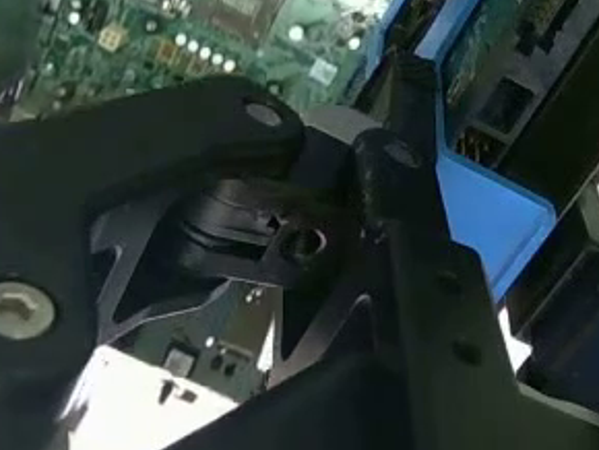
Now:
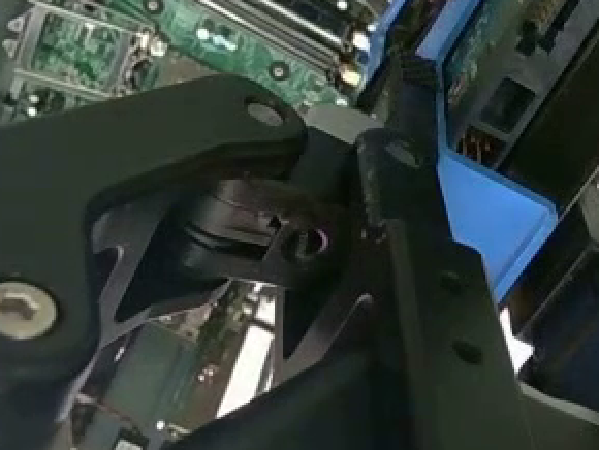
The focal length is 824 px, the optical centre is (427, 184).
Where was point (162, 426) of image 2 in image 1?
[211, 342]
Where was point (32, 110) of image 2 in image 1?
[74, 16]
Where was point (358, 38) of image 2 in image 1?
out of view
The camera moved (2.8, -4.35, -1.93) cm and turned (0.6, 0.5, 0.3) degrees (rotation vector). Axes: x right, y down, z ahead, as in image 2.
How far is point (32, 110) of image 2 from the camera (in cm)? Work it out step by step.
In image 1: (74, 16)
Lens distortion: small
Corrected for the turn = (74, 16) rotated by (-0.6, -0.5, -0.3) degrees = (65, 26)
Disparity in y = 26 - 110 = -84 px
Pixels from centre = 26 - 184 = -158 px
Depth = (focal length · move down - pixels from centre · move ahead) / disparity = (824 · (-4.35) - (-158) · (-1.93)) / (-84) = (-3584.4 - 304.94) / (-84) = -3889.34 / (-84) = 46.3 cm
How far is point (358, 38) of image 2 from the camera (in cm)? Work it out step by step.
In image 1: out of view, so can't triangulate
Estimated depth ≈ 42.1 cm
